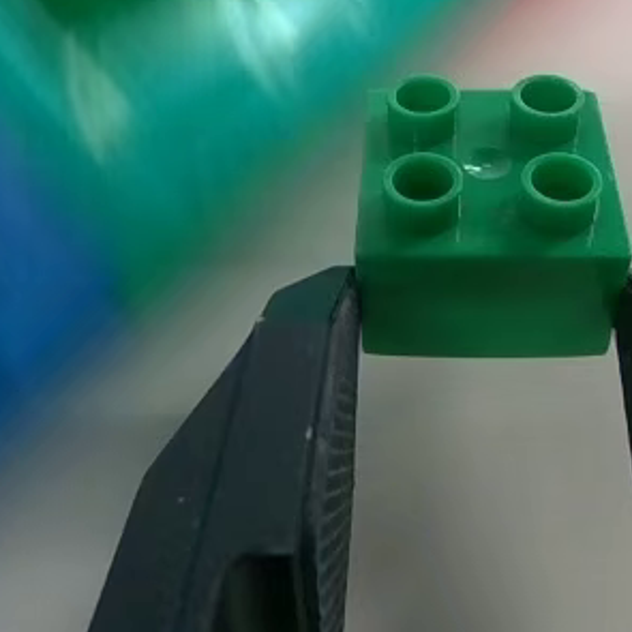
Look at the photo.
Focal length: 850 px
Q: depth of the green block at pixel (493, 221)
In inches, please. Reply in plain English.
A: The depth of the green block at pixel (493, 221) is 3.9 in.
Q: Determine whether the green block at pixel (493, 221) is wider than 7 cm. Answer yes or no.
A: no
